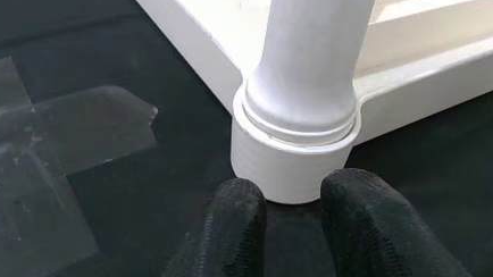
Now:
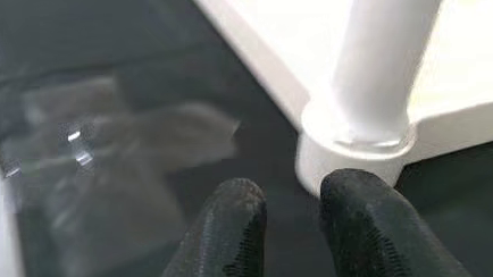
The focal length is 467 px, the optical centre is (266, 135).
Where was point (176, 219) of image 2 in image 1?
[84, 230]
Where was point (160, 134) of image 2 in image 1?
[66, 126]
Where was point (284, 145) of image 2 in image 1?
[216, 131]
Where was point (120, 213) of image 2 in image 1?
[15, 228]
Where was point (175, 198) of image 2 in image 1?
[83, 203]
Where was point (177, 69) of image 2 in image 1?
[88, 47]
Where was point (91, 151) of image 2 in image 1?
out of view
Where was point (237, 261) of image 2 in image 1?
on the gripper
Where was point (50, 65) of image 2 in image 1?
out of view
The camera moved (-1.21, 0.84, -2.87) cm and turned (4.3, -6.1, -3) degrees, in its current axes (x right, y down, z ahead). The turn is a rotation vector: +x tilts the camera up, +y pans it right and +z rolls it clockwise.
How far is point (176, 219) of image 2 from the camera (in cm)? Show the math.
In image 1: (84, 230)
Lens distortion: small
With the camera's turn undone = (84, 230) rotated by (-4.3, 6.1, 3) degrees = (131, 255)
Shift in x = 131 - 176 = -45 px
Pixels from centre = 131 - 266 = -135 px
Depth = (focal length · move right - pixels from centre · move ahead) / shift = (467 · (-1.21) - (-135) · (-2.87)) / (-45) = (-565.07 - 387.45) / (-45) = -952.52 / (-45) = 21.2 cm
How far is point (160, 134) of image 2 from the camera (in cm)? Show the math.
In image 1: (66, 126)
Lens distortion: small
With the camera's turn undone = (66, 126) rotated by (-4.3, 6.1, 3) degrees = (122, 152)
Shift in x = 122 - 160 = -38 px
Pixels from centre = 122 - 266 = -144 px
Depth = (focal length · move right - pixels from centre · move ahead) / shift = (467 · (-1.21) - (-144) · (-2.87)) / (-38) = (-565.07 - 413.28) / (-38) = -978.35 / (-38) = 25.7 cm
